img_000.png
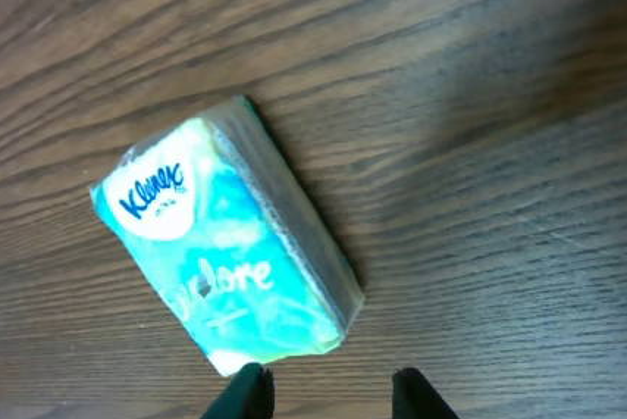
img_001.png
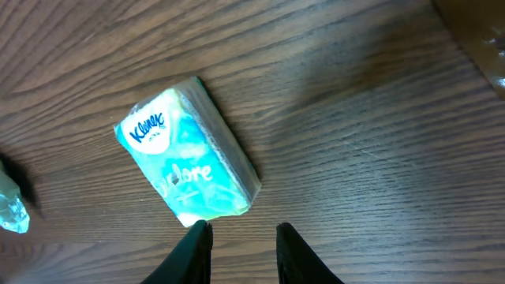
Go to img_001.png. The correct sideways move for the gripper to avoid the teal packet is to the right.
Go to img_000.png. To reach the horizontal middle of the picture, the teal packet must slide right.
